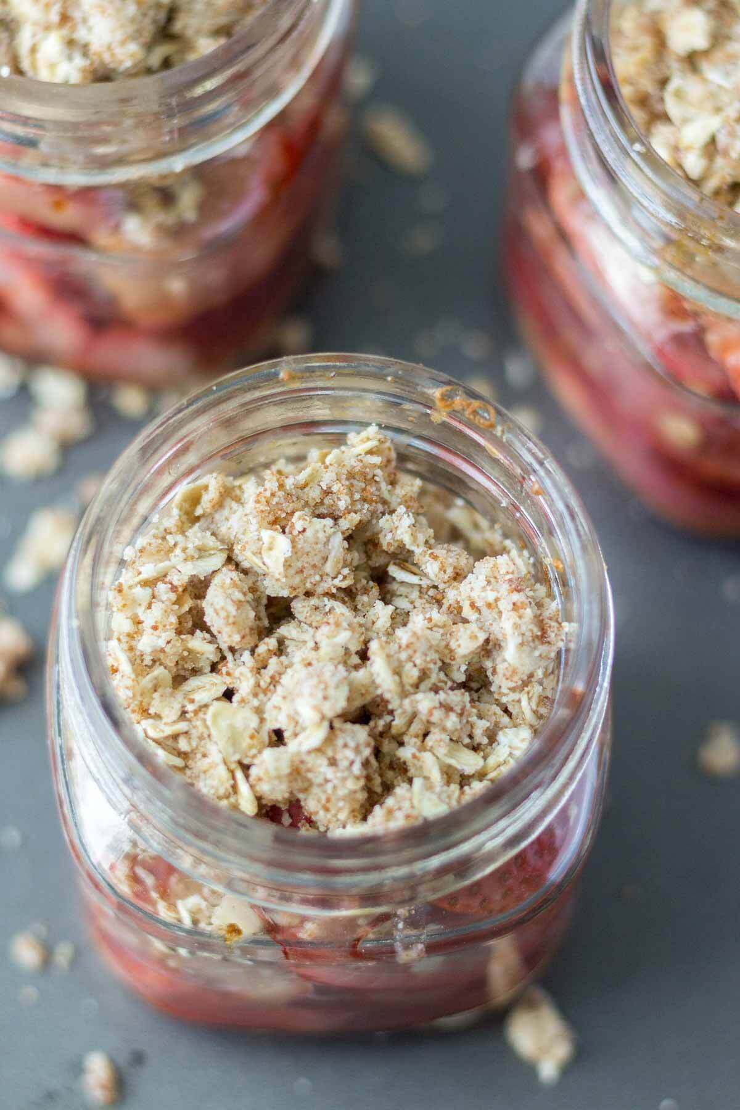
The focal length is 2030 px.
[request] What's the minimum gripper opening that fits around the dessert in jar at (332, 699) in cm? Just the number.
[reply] 8.9
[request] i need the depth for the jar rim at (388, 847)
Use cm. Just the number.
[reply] 29.5
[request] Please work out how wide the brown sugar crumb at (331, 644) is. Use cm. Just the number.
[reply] 7.0
